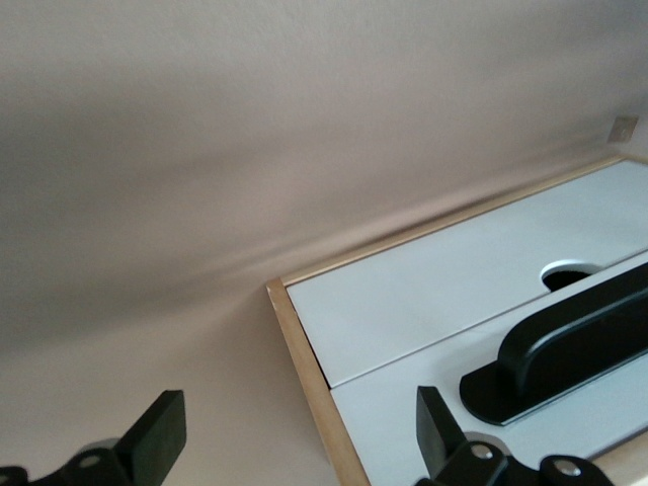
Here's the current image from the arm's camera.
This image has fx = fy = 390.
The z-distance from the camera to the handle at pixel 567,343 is 20.3 centimetres.
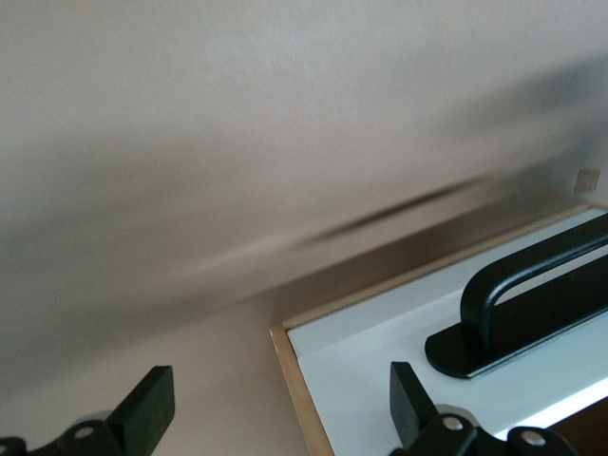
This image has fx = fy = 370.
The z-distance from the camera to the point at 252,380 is 32.7 centimetres.
